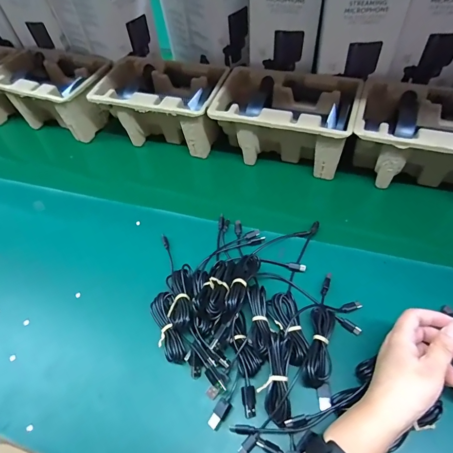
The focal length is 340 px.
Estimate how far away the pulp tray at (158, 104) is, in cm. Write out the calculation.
Edge pixels: (87, 98), (216, 122)
Physical size ≈ 25.3 cm
Apparent size = sqrt((216 - 87)^2 + (122 - 98)^2) = 131 px
Depth = focal length * physical size / apparent size = 340 * 25.3 / 131 = 65.7 cm
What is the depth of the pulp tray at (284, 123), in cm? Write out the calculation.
Edge pixels: (211, 104), (353, 131)
Physical size ≈ 25.4 cm
Apparent size = sqrt((353 - 211)^2 + (131 - 104)^2) = 145 px
Depth = focal length * physical size / apparent size = 340 * 25.4 / 145 = 59.6 cm
